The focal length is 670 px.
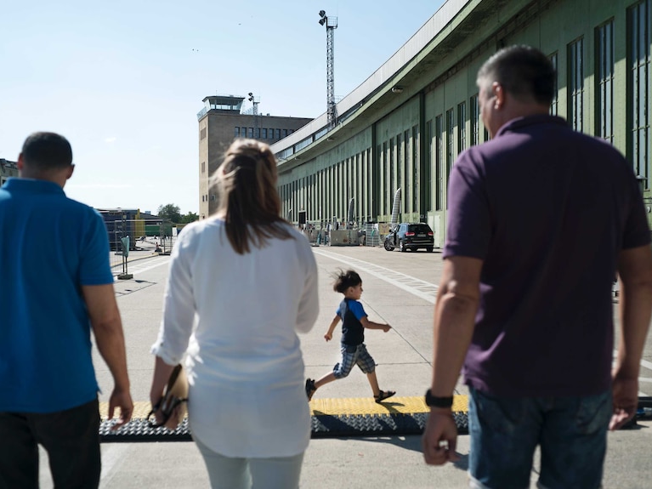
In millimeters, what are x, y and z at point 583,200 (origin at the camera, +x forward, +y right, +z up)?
(2055, 785, 135)

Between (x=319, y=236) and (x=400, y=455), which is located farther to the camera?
(x=319, y=236)

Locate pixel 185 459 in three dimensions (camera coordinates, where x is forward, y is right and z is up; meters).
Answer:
(4.40, -0.92, -1.41)

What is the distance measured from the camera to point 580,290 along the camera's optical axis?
204 cm

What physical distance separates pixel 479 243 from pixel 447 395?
488 mm

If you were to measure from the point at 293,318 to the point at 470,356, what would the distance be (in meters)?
0.62

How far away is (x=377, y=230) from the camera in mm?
52044

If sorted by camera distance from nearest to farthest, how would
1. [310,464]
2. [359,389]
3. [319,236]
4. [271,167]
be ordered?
[271,167]
[310,464]
[359,389]
[319,236]

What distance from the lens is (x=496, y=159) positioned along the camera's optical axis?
2.04 meters

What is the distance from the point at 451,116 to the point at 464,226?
4129 centimetres

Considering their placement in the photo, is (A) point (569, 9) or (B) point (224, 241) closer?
(B) point (224, 241)

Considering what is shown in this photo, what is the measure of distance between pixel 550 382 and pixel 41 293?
70.7 inches

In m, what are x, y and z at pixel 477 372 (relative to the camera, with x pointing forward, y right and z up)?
(2.09, 0.47, -0.39)

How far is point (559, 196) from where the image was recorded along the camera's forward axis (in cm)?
203

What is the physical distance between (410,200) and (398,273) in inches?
1130

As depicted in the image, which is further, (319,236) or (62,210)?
(319,236)

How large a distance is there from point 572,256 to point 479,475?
74 centimetres

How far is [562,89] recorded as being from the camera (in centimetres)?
2833

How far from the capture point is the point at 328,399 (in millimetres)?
5965

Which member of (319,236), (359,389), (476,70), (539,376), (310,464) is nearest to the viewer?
(539,376)

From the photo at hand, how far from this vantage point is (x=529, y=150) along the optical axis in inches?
80.4

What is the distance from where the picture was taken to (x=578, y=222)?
205 centimetres

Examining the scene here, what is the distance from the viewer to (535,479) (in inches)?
161
